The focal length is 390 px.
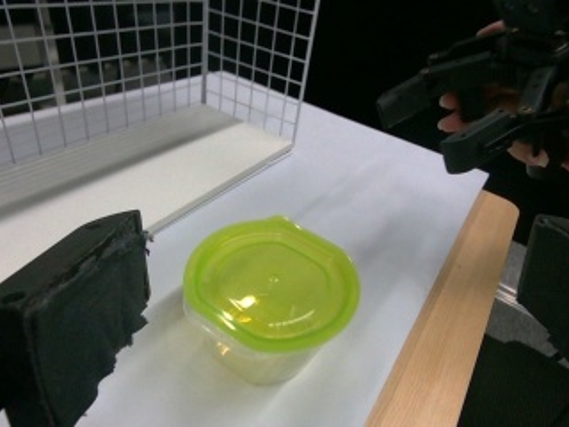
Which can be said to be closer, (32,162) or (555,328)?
(555,328)

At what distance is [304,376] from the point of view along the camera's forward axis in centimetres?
25.1

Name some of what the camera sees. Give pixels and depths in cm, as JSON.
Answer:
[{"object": "tub", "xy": [271, 294], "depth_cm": 22.5}]

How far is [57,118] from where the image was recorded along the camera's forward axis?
0.456m

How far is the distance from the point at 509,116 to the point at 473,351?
20.0cm

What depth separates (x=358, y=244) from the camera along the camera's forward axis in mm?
371

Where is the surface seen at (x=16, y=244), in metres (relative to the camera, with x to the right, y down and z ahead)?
(-0.199, 0.023, 0.289)

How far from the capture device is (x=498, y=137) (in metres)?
0.206

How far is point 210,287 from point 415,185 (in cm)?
34.2

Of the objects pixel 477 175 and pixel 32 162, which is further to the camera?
pixel 477 175

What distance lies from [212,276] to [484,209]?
405 mm

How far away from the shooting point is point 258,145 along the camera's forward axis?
18.64 inches

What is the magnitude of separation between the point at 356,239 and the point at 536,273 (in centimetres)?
29.4

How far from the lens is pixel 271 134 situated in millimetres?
502

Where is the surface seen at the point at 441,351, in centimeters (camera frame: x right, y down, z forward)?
(12.7, 11.1, 30.6)

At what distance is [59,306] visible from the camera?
62 millimetres

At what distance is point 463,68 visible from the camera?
0.265 metres

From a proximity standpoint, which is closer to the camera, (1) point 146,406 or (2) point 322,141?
(1) point 146,406
